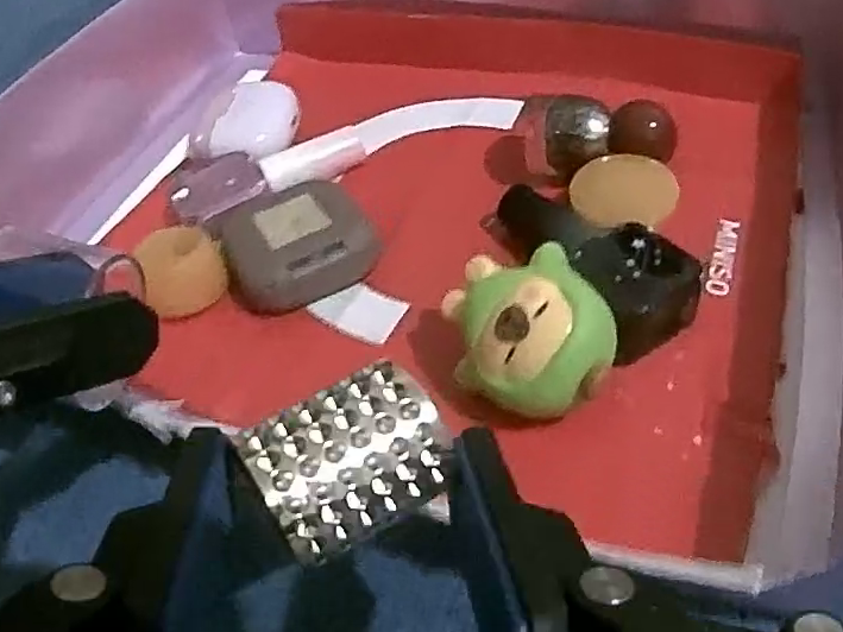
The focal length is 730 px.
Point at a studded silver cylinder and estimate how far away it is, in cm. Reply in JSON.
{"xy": [352, 480], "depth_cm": 9.0}
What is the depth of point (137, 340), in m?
0.135
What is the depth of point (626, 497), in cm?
16.0
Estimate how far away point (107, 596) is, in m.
0.066
